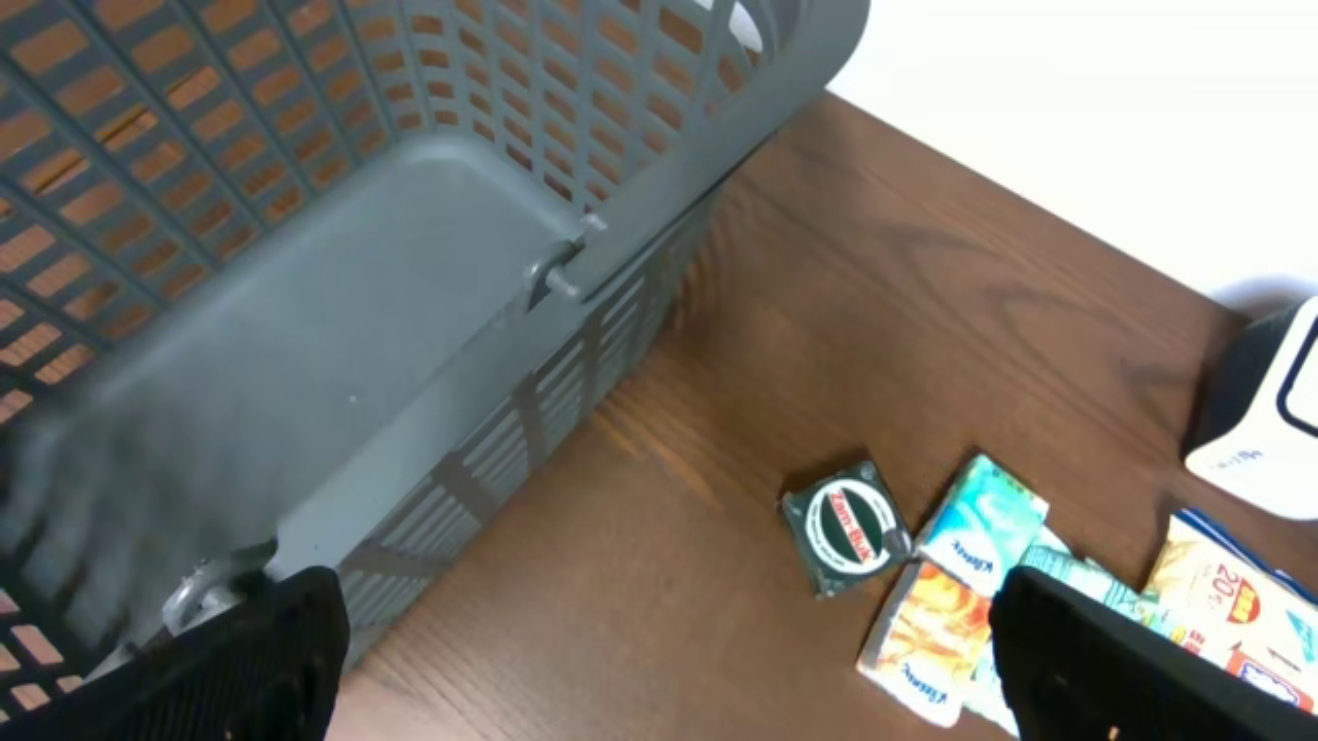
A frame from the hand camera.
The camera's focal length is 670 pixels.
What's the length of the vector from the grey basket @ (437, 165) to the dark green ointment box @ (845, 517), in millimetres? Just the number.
361
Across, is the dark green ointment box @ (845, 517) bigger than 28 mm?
yep
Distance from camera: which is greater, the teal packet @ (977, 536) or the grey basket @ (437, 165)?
grey basket
